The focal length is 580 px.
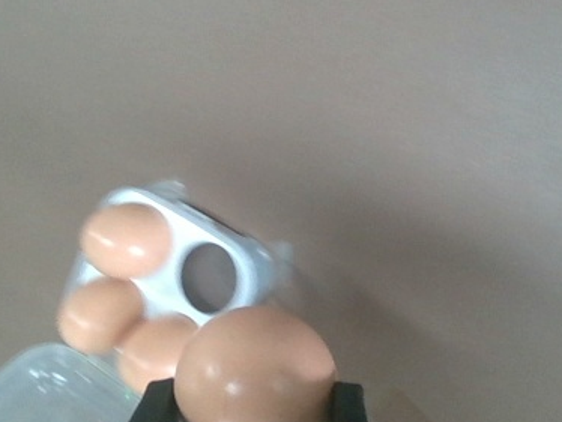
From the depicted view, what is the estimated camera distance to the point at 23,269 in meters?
0.398

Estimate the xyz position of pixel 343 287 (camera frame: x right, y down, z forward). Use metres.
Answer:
(0.035, 0.042, 0.321)

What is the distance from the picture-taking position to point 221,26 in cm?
33.9

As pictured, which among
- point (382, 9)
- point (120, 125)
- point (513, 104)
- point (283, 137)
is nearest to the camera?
point (513, 104)

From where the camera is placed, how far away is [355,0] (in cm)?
31.1

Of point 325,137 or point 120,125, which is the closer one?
point 325,137

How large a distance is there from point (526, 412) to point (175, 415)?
0.691ft

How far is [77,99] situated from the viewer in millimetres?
376

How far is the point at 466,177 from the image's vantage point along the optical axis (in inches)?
11.64

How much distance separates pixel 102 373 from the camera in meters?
0.378

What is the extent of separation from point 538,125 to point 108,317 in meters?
0.239

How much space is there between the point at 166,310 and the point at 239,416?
0.186 meters

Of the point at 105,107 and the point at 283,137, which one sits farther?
the point at 105,107

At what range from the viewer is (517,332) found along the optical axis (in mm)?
291

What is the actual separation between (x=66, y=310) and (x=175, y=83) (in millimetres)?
144

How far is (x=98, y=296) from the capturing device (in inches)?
12.17

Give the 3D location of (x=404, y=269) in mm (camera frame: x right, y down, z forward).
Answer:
(66, 31, 309)

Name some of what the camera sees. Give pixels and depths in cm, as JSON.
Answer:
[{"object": "egg", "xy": [256, 386], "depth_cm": 14.1}]
